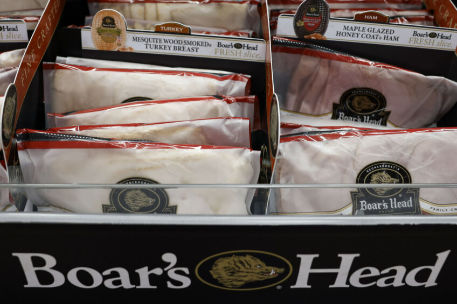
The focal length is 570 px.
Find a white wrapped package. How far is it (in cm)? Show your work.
Location: (136, 170)
Edges: (21, 165), (255, 181)
Size in the image = √((255 − 21)² + (181 − 165)²) = 235 px
Real size ≈ 24.0 cm
Depth = focal length × real size / size in the image = 570 × 24.0 / 235 = 58.2 cm
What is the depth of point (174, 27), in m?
0.694
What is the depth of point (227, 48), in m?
0.702
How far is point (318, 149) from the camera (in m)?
0.619
